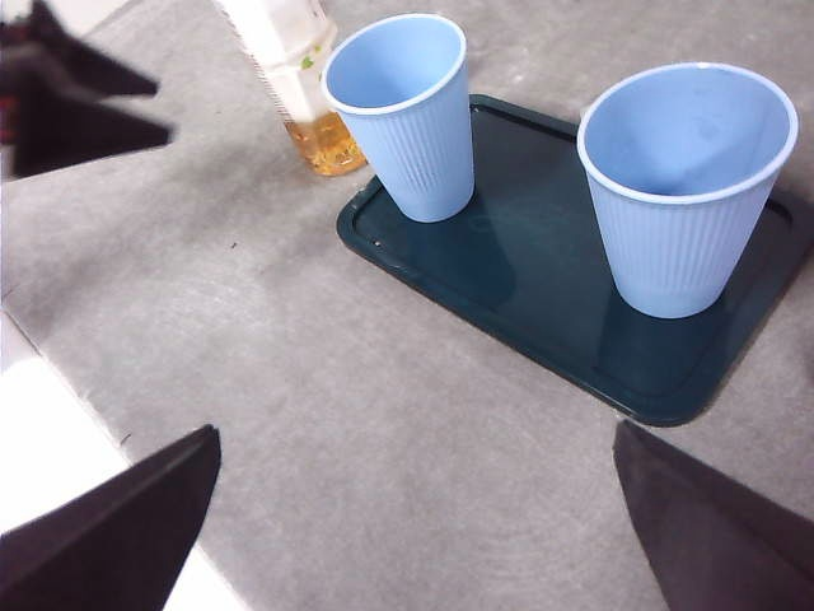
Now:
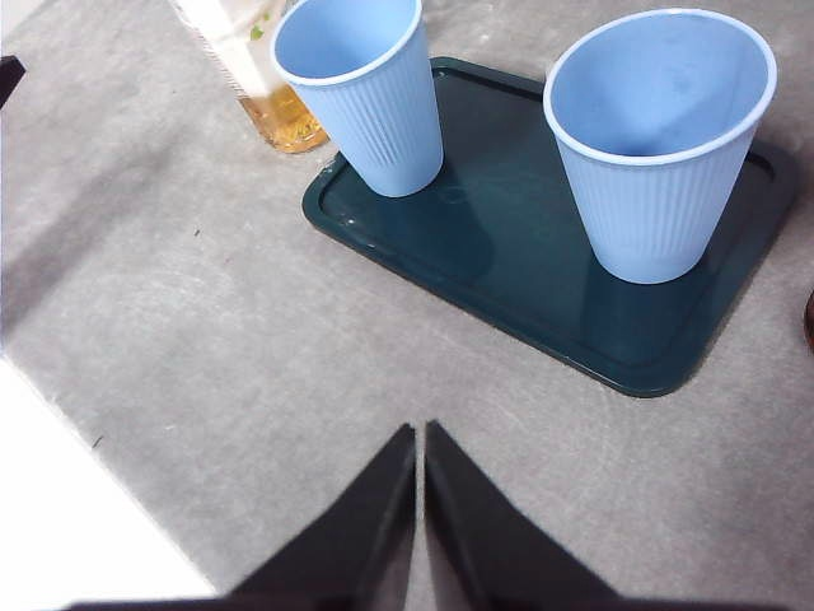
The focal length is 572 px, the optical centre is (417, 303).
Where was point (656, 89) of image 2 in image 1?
[683, 135]
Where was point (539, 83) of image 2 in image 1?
[569, 123]
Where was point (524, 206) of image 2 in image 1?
[550, 238]
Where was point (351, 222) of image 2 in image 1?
[381, 243]
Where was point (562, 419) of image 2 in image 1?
[578, 443]
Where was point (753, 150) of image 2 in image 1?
[773, 198]
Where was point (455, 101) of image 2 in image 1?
[488, 136]
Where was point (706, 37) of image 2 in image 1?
[732, 90]
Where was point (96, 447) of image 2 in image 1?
[123, 443]
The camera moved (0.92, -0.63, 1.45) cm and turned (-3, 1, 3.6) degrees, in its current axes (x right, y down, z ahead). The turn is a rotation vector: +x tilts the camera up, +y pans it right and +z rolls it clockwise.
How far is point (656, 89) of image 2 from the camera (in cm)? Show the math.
Match in image 1: (683, 135)
Lens distortion: small
Corrected for the turn = (683, 135) rotated by (3, -1, -3.6) degrees = (663, 87)
Disparity in x = 663 − 656 = 7 px, too small to triangulate
Depth ≈ 26.6 cm
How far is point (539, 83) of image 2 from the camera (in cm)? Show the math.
Match in image 1: (569, 123)
Lens distortion: small
Corrected for the turn = (569, 123) rotated by (3, -1, -3.6) degrees = (548, 81)
Disparity in x = 548 − 539 = 9 px, too small to triangulate
Depth ≈ 39.0 cm
